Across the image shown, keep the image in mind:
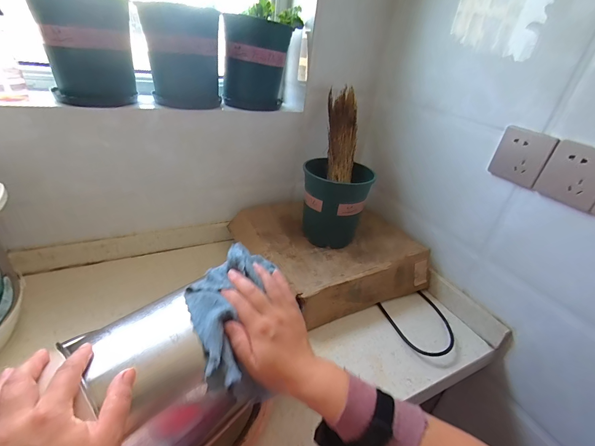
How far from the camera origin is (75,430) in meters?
0.240

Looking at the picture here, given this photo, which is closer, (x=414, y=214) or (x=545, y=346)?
(x=545, y=346)

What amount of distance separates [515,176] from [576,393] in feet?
1.268

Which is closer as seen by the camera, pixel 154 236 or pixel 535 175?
pixel 535 175

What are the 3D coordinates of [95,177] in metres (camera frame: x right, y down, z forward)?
(-0.439, -0.099, 0.658)

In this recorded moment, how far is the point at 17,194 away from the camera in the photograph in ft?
1.938

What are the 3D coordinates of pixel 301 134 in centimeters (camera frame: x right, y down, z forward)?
(1.1, -22.8, 78.0)

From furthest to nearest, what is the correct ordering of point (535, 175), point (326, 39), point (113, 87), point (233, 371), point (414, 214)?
point (414, 214) → point (326, 39) → point (113, 87) → point (535, 175) → point (233, 371)

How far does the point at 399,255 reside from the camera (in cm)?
68.8

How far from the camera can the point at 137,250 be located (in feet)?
2.348

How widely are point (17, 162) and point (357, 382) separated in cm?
70.8

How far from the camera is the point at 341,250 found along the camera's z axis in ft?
2.380

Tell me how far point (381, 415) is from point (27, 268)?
705mm

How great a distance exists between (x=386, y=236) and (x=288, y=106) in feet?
1.401

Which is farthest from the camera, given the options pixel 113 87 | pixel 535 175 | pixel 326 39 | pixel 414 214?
pixel 414 214

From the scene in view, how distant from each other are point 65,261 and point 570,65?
3.285 ft

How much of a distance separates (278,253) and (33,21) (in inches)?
23.73

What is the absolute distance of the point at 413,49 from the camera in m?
0.706

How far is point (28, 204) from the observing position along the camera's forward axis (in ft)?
1.991

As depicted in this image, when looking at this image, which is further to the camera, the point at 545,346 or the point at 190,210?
the point at 190,210

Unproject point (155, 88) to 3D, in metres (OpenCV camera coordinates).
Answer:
(-0.302, -0.287, 0.646)

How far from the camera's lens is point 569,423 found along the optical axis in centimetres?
53.8

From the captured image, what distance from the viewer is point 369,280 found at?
0.633m
